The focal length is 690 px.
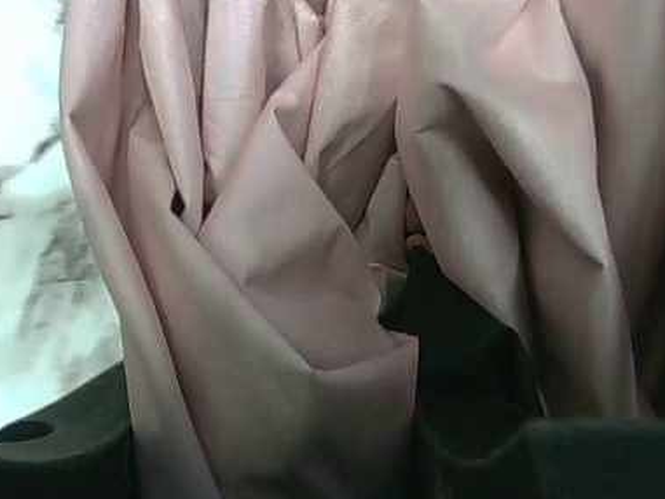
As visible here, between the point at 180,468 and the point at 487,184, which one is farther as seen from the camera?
the point at 487,184

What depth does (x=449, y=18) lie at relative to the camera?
0.303 feet

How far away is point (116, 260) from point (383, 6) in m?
0.052

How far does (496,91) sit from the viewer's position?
9.1cm

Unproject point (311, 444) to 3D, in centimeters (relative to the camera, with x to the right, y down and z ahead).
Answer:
(-0.2, 2.2, 8.0)

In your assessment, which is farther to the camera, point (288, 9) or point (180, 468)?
point (288, 9)

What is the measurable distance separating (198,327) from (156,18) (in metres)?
0.044

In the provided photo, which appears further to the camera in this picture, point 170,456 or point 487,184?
point 487,184

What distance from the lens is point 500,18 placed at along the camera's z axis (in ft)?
0.310

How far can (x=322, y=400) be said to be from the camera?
7.9cm

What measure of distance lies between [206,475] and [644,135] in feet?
0.241

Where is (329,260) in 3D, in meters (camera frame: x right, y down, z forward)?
(0.000, 0.001, 0.087)

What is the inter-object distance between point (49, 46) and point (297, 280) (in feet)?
0.299

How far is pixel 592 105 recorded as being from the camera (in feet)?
0.324

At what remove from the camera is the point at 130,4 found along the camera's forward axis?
9.6cm

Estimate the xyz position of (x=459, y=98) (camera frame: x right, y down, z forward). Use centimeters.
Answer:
(1.7, -2.0, 9.1)

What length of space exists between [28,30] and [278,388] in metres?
0.104

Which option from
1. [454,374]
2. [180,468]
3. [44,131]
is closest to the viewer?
[180,468]

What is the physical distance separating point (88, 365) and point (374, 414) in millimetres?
104

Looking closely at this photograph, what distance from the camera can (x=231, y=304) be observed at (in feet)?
0.266

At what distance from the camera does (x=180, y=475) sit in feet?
0.208

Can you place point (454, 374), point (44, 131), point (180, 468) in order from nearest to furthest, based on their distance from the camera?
point (180, 468), point (454, 374), point (44, 131)

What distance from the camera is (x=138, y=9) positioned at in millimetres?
96
